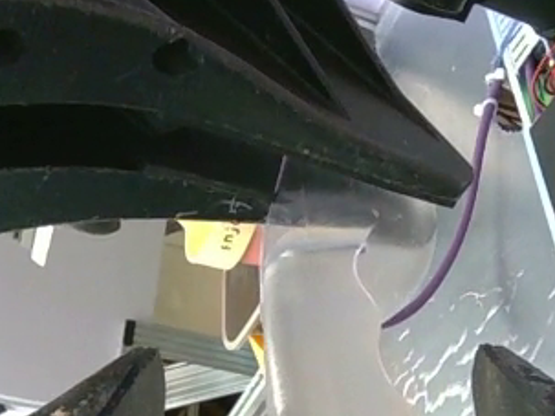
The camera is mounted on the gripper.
The image puts the surface at (484,2) at a depth of 46.0 centimetres.
In this image, the depth of the surface at (343,281) is roughly 16.7 centimetres.
The distance between the lens and the surface at (471,142) is 56.8 centimetres.
